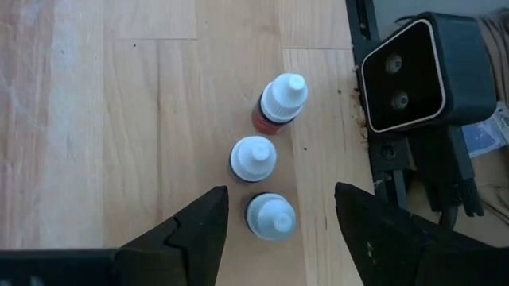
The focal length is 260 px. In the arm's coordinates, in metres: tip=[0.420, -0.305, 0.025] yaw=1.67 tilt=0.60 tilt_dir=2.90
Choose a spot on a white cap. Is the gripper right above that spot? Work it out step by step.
White cap: pixel (271, 219)
Going straight down, the gripper lands at: (266, 192)
Offset right in the image ≈ -0.010 m
Offset up in the image ≈ -0.011 m
Image right, in the arm's axes = (cos(yaw), sin(yaw)) = (cos(1.67), sin(1.67)) = (-0.099, 0.995)
Image up, in the arm's axes = (-sin(yaw), cos(yaw)) = (-0.995, -0.099)
Move = offset right × image right + offset up × image up = -0.010 × (-0.099, 0.995) + (-0.011) × (-0.995, -0.099) = (0.012, -0.009) m
Target = tip + move = (0.420, -0.305) + (0.012, -0.009) = (0.432, -0.314) m
Distance to move = √(0.012² + (-0.009)²) = 0.015 m
Lined up (within 0.02 m)? 0.015 < 0.02, so yes
